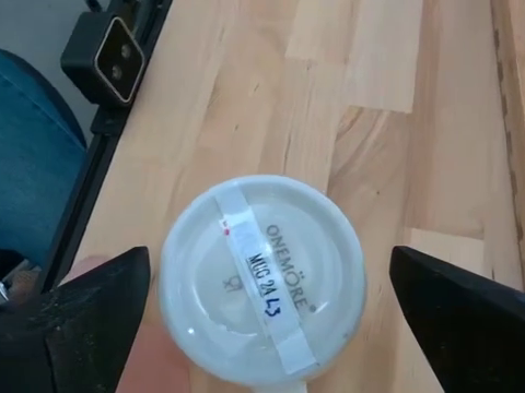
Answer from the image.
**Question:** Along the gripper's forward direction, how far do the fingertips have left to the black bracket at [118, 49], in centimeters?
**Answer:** 15.7 centimeters.

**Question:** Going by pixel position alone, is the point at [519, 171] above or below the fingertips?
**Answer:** Above.

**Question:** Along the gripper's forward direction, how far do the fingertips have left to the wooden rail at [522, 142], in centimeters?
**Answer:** 10.6 centimeters.

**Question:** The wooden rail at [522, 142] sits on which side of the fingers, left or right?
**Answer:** Right.

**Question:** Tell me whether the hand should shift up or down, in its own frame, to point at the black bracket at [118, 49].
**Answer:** Up.

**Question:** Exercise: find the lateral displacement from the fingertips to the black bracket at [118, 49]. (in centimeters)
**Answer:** 9.2 centimeters left.

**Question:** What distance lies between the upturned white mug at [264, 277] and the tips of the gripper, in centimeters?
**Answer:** 0.7 centimeters.

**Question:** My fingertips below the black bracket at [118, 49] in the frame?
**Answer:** Yes.

